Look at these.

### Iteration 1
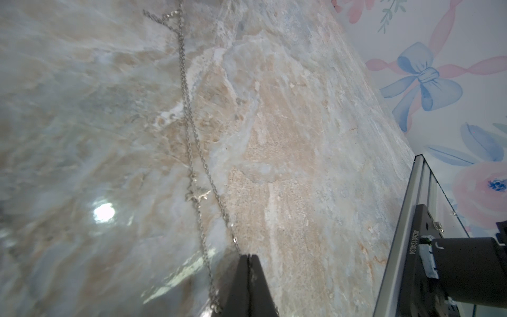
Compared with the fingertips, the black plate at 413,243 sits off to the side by 21 centimetres to the right.

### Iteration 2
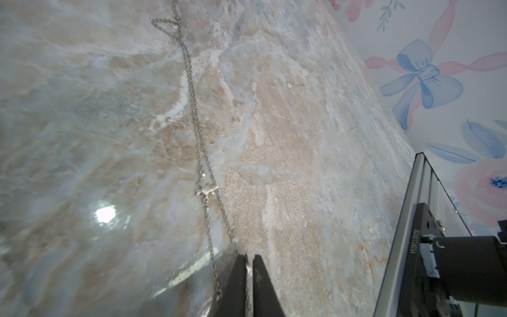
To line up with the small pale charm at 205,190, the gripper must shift left.
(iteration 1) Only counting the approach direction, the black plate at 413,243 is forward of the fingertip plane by 9 centimetres.
